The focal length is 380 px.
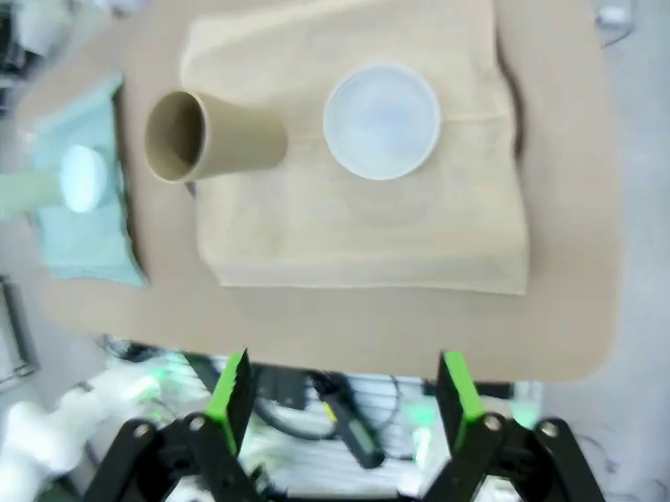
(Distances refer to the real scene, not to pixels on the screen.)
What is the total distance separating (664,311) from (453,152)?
133.5 centimetres

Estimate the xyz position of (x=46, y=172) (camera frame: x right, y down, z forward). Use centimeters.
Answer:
(-64.4, -19.4, 65.8)

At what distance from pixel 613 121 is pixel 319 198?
0.352 metres

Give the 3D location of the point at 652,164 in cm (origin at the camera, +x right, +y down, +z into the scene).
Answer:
(110.6, -33.1, 97.7)

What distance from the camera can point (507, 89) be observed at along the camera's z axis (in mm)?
334

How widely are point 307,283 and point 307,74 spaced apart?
25.9cm

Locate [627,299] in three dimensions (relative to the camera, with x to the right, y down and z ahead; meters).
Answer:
(1.067, 0.148, 1.109)

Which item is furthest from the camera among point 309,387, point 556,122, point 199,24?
point 309,387

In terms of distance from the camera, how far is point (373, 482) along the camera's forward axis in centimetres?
70.3

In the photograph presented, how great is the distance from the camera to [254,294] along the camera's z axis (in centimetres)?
52.4

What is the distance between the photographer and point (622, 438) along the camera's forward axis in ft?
3.869

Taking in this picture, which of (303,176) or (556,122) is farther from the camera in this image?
(303,176)

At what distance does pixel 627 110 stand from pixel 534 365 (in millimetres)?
1153

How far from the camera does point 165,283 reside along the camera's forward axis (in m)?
0.586

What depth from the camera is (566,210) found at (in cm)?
35.8

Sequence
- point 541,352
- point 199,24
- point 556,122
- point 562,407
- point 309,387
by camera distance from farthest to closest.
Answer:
1. point 562,407
2. point 309,387
3. point 199,24
4. point 541,352
5. point 556,122

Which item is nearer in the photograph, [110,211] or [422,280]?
[422,280]

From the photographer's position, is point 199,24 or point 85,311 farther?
point 85,311

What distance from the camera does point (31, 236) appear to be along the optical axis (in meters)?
0.752

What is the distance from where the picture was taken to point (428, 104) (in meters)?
0.364

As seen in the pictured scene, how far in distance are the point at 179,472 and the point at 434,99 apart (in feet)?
1.198

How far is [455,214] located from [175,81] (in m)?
0.436

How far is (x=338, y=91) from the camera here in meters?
0.361
